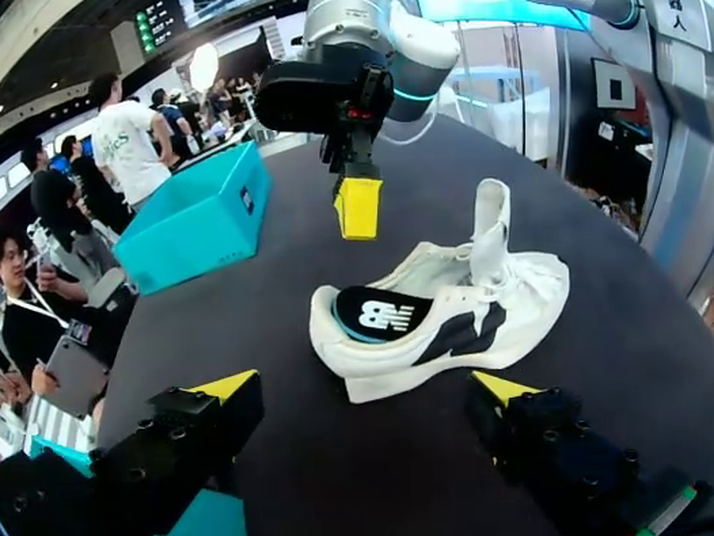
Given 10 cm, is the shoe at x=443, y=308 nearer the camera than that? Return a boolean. false
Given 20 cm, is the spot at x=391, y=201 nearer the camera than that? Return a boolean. false
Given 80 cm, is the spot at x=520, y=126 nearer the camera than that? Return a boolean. false
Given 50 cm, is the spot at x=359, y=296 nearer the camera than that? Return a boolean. true
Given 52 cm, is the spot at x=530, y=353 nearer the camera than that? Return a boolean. true
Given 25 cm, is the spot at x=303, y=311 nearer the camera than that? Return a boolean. false
